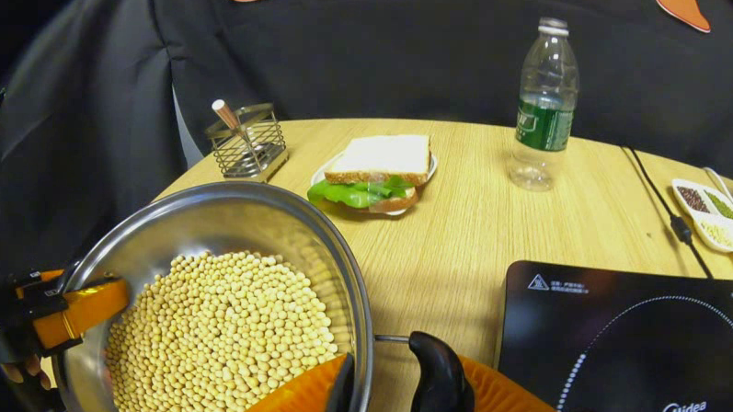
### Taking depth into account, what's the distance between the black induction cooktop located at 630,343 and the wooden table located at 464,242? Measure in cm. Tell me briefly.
Looks like 18 cm.

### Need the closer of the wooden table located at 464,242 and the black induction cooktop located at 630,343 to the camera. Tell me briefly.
The black induction cooktop, I think.

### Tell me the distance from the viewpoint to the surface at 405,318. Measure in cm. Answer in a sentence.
That's 21 cm.

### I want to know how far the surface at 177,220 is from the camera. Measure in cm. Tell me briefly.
About 22 cm from the camera.

